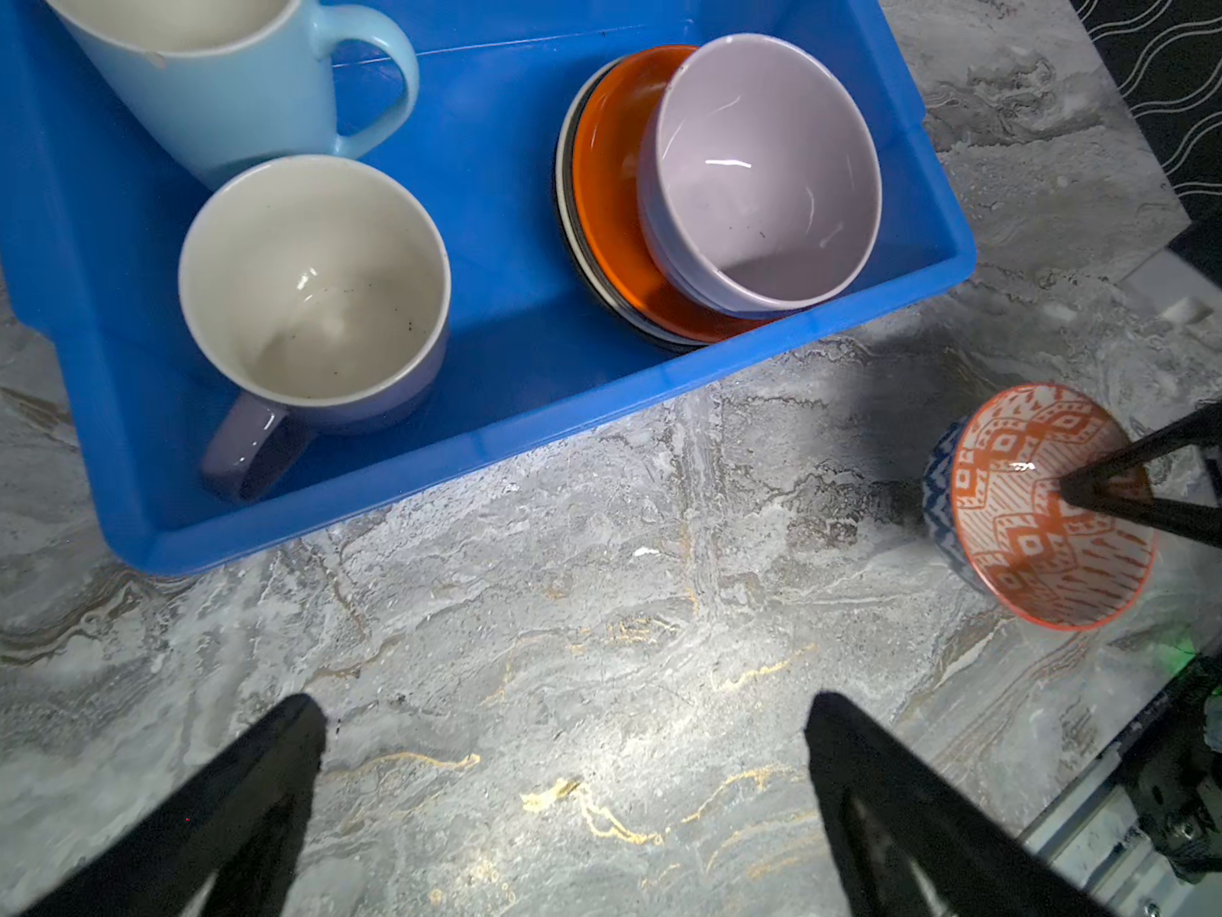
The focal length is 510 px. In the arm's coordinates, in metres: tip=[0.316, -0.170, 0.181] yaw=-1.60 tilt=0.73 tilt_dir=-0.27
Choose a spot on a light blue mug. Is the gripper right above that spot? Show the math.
Light blue mug: at (216, 71)
Where the gripper would land: (492, 623)
Offset right in the image ≈ -0.103 m
Offset up in the image ≈ 0.175 m
Image right, in the arm's axes = (cos(yaw), sin(yaw)) = (cos(-1.60), sin(-1.60)) = (-0.029, -1.000)
Image up, in the arm's axes = (-sin(yaw), cos(yaw)) = (1.000, -0.029)
Move = offset right × image right + offset up × image up = -0.103 × (-0.029, -1.000) + 0.175 × (1.000, -0.029) = (0.178, 0.098) m
New position = tip + move = (0.316, -0.170) + (0.178, 0.098) = (0.494, -0.072) m
Length of the move = √(0.178² + 0.098²) = 0.203 m
Lined up (within 0.02 m)? 0.203 ≥ 0.02, so no
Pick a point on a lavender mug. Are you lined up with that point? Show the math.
Lavender mug: at (313, 262)
Where the gripper would land: (492, 623)
Offset right in the image ≈ -0.086 m
Offset up in the image ≈ 0.150 m
Image right, in the arm's axes = (cos(yaw), sin(yaw)) = (cos(-1.60), sin(-1.60)) = (-0.029, -1.000)
Image up, in the arm's axes = (-sin(yaw), cos(yaw)) = (1.000, -0.029)
Move = offset right × image right + offset up × image up = -0.086 × (-0.029, -1.000) + 0.150 × (1.000, -0.029) = (0.152, 0.082) m
New position = tip + move = (0.316, -0.170) + (0.152, 0.082) = (0.468, -0.088) m
Length of the move = √(0.152² + 0.082²) = 0.173 m
Lined up (within 0.02 m)? 0.173 ≥ 0.02, so no
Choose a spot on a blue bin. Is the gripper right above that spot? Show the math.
Blue bin: at (94, 202)
Where the gripper would land: (492, 623)
Offset right in the image ≈ -0.145 m
Offset up in the image ≈ 0.140 m
Image right, in the arm's axes = (cos(yaw), sin(yaw)) = (cos(-1.60), sin(-1.60)) = (-0.029, -1.000)
Image up, in the arm's axes = (-sin(yaw), cos(yaw)) = (1.000, -0.029)
Move = offset right × image right + offset up × image up = -0.145 × (-0.029, -1.000) + 0.140 × (1.000, -0.029) = (0.144, 0.141) m
New position = tip + move = (0.316, -0.170) + (0.144, 0.141) = (0.460, -0.029) m
Length of the move = √(0.144² + 0.141²) = 0.202 m
Lined up (within 0.02 m)? 0.202 ≥ 0.02, so no
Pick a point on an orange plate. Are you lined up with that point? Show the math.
Orange plate: at (628, 93)
Where the gripper would land: (492, 623)
Offset right in the image ≈ 0.058 m
Offset up in the image ≈ 0.246 m
Image right, in the arm's axes = (cos(yaw), sin(yaw)) = (cos(-1.60), sin(-1.60)) = (-0.029, -1.000)
Image up, in the arm's axes = (-sin(yaw), cos(yaw)) = (1.000, -0.029)
Move = offset right × image right + offset up × image up = 0.058 × (-0.029, -1.000) + 0.246 × (1.000, -0.029) = (0.244, -0.065) m
New position = tip + move = (0.316, -0.170) + (0.244, -0.065) = (0.560, -0.235) m
Length of the move = √(0.244² + (-0.065)²) = 0.253 m
Lined up (within 0.02 m)? 0.253 ≥ 0.02, so no
